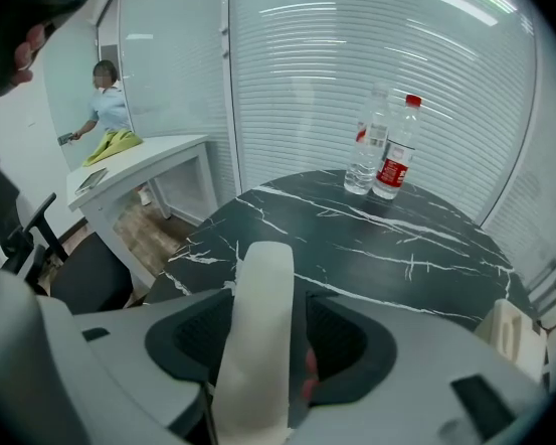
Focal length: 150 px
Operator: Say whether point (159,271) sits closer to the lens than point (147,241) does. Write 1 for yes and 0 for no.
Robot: 1
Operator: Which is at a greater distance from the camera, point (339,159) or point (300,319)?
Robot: point (339,159)
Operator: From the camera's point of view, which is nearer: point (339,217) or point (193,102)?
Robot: point (339,217)
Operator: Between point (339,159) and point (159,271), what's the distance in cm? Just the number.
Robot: 126.7
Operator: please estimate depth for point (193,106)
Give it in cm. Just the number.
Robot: 54.3
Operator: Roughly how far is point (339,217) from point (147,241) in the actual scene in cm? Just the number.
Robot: 149.3
